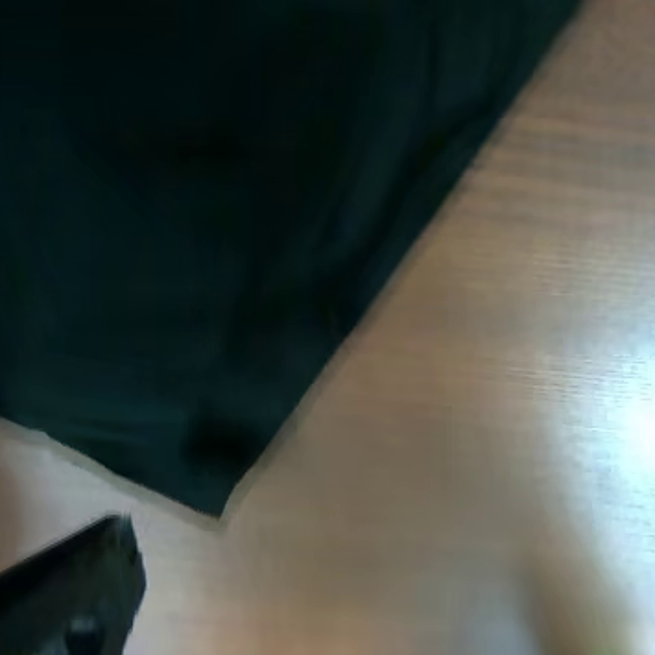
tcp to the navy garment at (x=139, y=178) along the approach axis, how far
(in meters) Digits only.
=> 0.152
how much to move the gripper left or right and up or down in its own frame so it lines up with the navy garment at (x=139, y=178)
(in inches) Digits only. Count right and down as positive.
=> [-4.0, -1.2]
